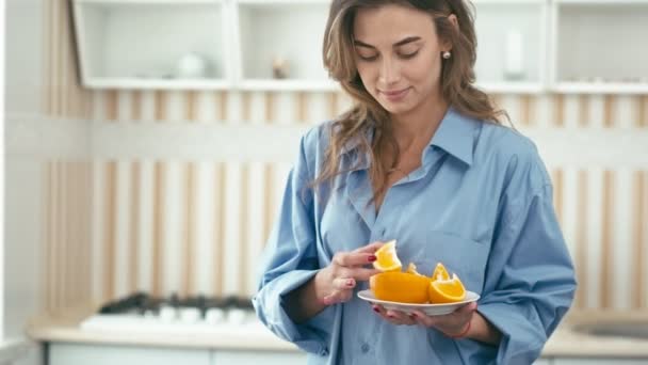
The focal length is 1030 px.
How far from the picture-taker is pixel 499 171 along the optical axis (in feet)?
5.51

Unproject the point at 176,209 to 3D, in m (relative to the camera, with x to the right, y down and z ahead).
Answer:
(-0.52, 0.10, 3.63)

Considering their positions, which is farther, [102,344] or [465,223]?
[102,344]

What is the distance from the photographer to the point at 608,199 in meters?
3.45

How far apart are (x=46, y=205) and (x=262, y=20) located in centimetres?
95

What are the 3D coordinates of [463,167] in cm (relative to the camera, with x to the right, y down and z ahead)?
(23, -3, 170)

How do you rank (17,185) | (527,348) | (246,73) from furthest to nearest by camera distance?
(246,73) → (17,185) → (527,348)

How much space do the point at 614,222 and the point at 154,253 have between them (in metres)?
1.60

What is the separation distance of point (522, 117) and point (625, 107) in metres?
0.34

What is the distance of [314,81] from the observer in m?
3.37

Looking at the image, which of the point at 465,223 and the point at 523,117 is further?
the point at 523,117

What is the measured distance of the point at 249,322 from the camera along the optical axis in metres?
3.17

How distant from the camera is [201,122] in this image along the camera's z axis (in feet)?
11.8

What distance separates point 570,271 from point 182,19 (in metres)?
2.19

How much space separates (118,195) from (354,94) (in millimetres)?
2061

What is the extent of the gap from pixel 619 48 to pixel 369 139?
187 centimetres

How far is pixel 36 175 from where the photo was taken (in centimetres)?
313

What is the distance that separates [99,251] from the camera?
367cm

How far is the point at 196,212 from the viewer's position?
11.9 ft

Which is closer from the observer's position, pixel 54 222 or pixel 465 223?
pixel 465 223

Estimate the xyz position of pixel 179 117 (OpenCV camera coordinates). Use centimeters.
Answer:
(-51, -23, 361)

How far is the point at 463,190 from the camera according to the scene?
65.7 inches

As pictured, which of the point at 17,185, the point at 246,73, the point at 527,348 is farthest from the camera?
the point at 246,73
